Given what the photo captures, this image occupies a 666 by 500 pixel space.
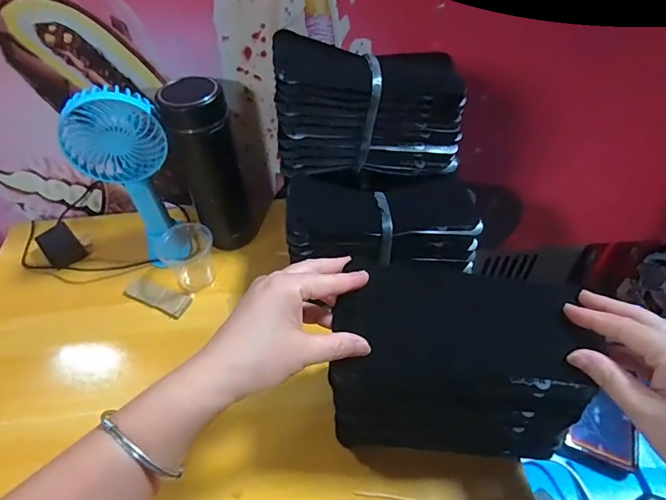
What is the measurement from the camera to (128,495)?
0.23 m

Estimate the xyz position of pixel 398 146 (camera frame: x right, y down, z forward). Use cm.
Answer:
(7.7, -12.2, 50.3)

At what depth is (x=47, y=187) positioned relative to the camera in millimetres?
632

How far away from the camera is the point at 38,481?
22.7 centimetres

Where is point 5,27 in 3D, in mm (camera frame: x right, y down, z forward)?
(-378, -257, 490)

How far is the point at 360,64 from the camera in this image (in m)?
0.50

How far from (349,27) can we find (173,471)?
0.48m

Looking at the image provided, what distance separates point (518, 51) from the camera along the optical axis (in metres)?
0.91

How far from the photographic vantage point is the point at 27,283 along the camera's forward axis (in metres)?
0.55

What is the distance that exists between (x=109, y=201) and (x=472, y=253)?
0.53 metres

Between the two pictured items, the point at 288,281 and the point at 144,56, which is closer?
the point at 288,281

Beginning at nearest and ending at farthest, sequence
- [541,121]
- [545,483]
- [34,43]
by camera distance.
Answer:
[545,483] → [34,43] → [541,121]

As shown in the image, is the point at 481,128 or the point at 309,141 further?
the point at 481,128

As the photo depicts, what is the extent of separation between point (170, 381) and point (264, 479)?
0.19 meters

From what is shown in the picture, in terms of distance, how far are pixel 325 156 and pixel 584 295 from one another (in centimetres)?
29.7

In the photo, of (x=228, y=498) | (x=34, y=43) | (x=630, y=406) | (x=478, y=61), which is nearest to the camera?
(x=630, y=406)

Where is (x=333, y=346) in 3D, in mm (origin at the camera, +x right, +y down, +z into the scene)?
(0, 66, 291)

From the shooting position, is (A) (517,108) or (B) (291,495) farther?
(A) (517,108)

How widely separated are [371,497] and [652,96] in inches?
31.97

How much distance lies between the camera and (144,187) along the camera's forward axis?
0.51 meters

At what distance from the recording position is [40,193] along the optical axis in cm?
63.7

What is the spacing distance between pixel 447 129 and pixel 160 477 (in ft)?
1.44

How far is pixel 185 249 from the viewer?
1.777 ft
